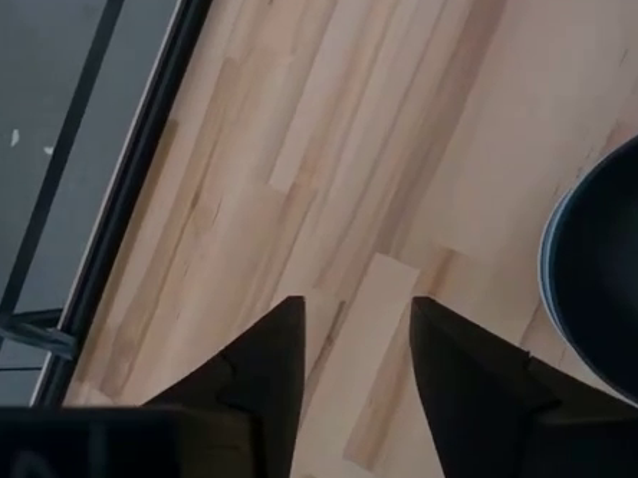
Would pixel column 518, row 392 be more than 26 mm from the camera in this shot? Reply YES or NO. YES
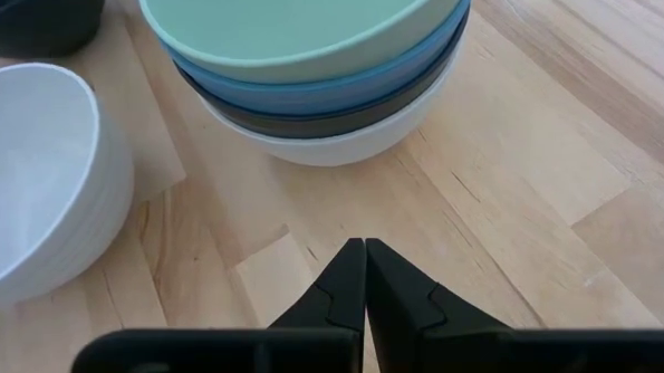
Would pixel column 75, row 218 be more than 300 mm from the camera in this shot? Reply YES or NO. NO
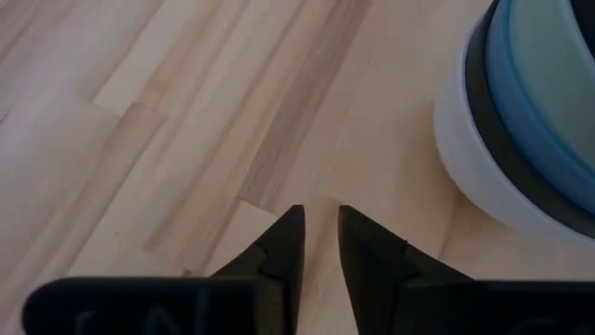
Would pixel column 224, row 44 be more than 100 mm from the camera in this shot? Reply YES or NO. YES
